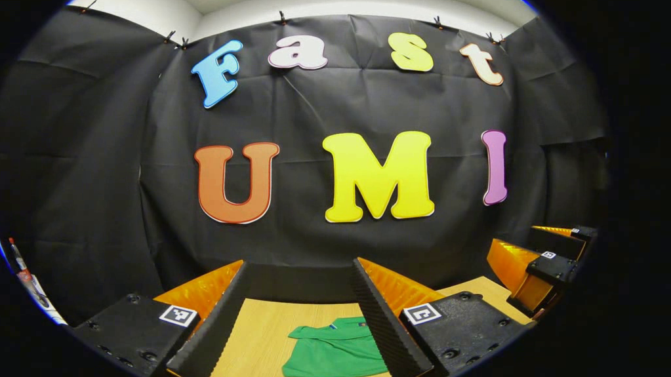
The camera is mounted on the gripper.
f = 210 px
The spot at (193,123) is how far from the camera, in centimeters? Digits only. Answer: 61.0
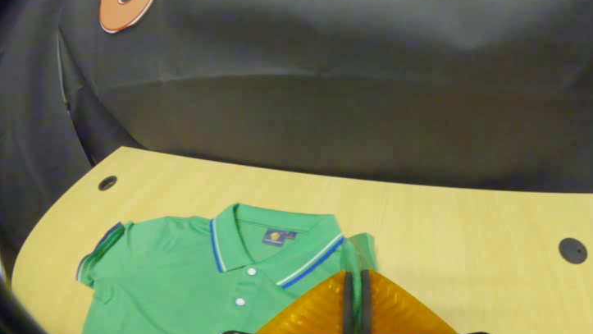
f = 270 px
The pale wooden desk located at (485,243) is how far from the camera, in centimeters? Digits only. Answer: 24.6
